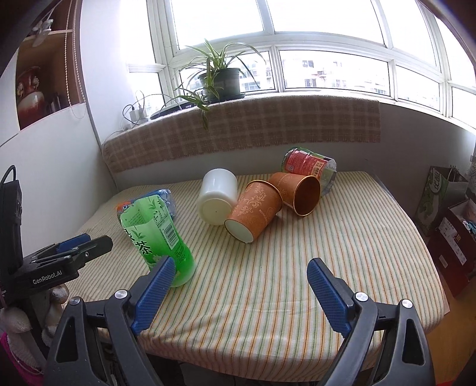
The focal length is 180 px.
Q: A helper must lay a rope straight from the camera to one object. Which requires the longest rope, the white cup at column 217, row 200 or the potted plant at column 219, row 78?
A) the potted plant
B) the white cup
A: A
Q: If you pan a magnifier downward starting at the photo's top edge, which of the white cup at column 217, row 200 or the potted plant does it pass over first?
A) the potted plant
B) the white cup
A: A
